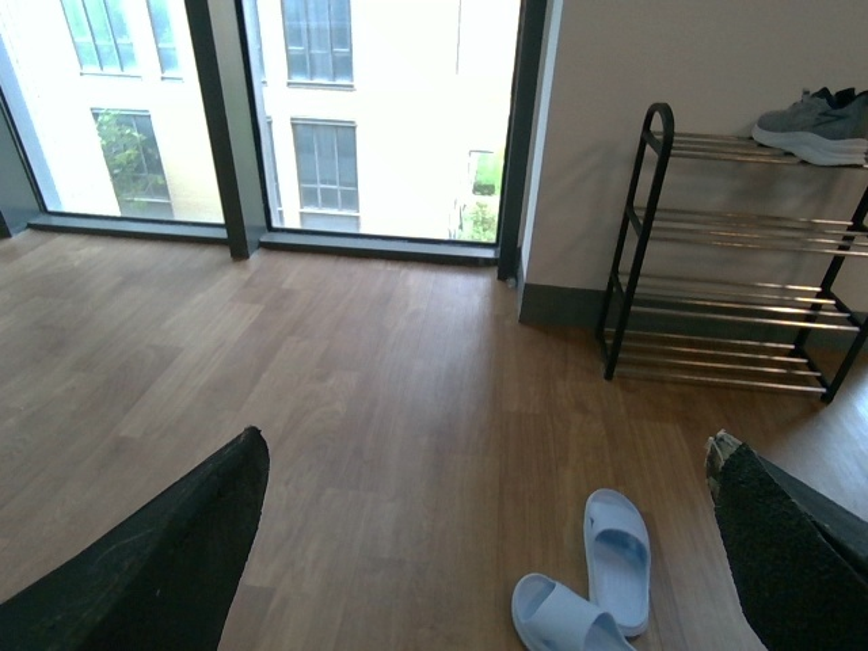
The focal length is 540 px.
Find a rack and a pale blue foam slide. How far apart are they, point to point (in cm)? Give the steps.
Rack: pixel (746, 360), depth ≈ 118.2 cm
Pale blue foam slide: pixel (616, 535), depth ≈ 77.7 cm
Difference in the image plane ≈ 48.4 cm
Depth difference = 118.2 - 77.7 = 40.5 cm
Distance = √(difference in the image plane² + depth difference²) = √(48.4² + 40.5²) = 63.1 cm
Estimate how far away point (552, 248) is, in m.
1.284
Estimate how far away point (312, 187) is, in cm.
190.7
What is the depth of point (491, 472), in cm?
87.8
